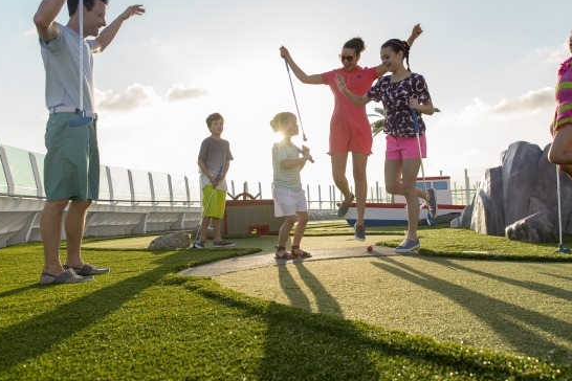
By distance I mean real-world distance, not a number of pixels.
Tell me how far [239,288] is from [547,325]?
1495 mm

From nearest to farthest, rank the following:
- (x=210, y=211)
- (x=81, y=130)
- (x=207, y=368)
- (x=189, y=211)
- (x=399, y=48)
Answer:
(x=207, y=368)
(x=81, y=130)
(x=399, y=48)
(x=210, y=211)
(x=189, y=211)

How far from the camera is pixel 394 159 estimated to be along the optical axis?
13.9 feet

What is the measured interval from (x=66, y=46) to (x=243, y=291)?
6.84ft

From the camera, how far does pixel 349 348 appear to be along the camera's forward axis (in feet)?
4.31

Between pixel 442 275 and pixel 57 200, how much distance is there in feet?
8.22

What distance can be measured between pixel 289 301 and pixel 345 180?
2.91 m

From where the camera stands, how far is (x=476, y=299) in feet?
6.32

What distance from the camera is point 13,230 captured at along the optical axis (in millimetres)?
8104

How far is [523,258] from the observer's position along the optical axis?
3401mm

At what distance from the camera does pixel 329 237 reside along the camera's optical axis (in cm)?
756

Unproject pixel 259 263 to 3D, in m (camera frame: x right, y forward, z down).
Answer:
(-0.22, 3.77, 0.62)

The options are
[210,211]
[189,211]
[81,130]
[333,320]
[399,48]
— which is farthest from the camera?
[189,211]

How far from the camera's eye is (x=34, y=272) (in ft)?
12.0

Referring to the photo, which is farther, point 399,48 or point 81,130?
point 399,48

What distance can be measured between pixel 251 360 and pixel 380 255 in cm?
280

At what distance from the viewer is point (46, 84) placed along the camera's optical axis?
9.87 feet

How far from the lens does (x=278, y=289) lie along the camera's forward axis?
2.42m

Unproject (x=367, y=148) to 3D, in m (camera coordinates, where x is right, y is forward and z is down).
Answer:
(0.86, 4.55, -0.45)

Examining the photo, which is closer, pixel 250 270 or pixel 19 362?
pixel 19 362

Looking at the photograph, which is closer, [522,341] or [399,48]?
[522,341]

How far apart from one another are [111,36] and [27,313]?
2.43m

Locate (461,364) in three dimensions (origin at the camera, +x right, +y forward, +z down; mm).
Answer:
(449, 1118, 445)
